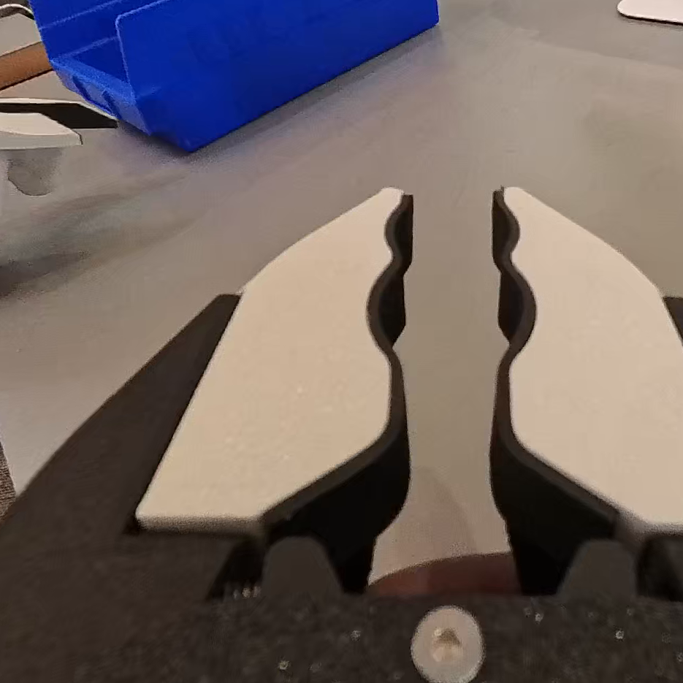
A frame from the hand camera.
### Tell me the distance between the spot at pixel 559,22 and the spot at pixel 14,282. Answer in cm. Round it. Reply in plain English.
About 44 centimeters.

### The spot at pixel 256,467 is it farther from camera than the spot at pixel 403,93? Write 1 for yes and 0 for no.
0

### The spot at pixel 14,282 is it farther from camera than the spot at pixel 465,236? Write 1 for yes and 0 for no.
1

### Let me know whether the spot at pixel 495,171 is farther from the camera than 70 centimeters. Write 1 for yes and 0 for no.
0

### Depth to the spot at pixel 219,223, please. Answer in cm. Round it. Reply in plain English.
That's 36 centimeters.

